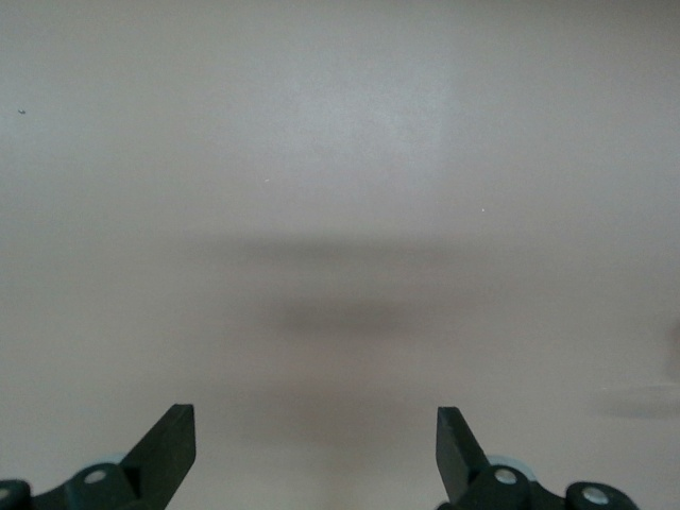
A string stretched from the spot at (283,320) to the spot at (392,401) would measure 0.192 m.
A string stretched from the spot at (251,281) to the spot at (397,425) would measure 0.292 m.
A string stretched from the spot at (634,182) to the spot at (548,203) would measure 0.107 m.
